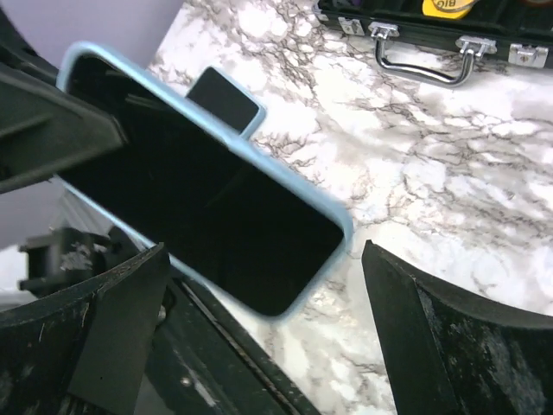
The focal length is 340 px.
| lateral correction for the light blue phone case at x=238, y=146 (cm; positive means left) | 1.0 |
| distance camera to the light blue phone case at x=238, y=146 (cm) | 13.8 |
